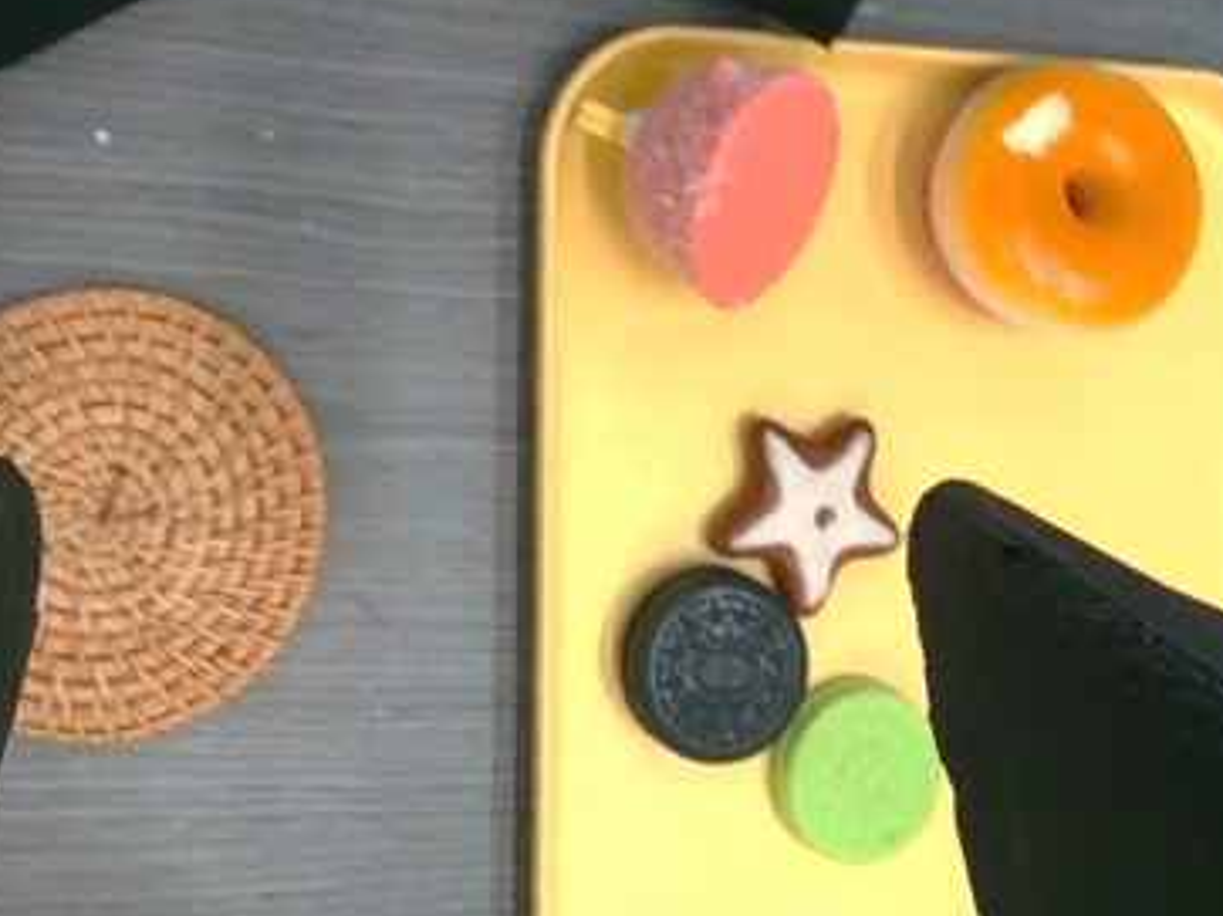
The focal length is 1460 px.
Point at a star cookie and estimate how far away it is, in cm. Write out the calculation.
Pixel: (802, 518)
Endpoints: (780, 595), (847, 418)
Size in pixels = √((847 − 780)² + (595 − 418)²) = 189 px
Actual size ≈ 4.6 cm
Distance from the camera = focal length × actual size ÷ size in pixels = 1460 × 4.6 ÷ 189 = 35.5 cm
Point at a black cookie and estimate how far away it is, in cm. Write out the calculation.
Pixel: (714, 654)
Endpoints: (714, 569), (714, 762)
Size in pixels = 762 − 569 = 193 px
Actual size ≈ 4.6 cm
Distance from the camera = focal length × actual size ÷ size in pixels = 1460 × 4.6 ÷ 193 = 34.8 cm
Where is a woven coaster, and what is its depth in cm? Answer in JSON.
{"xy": [106, 383], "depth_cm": 31.5}
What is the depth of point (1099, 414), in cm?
39.2
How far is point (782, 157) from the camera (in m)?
0.32
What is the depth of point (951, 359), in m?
0.38
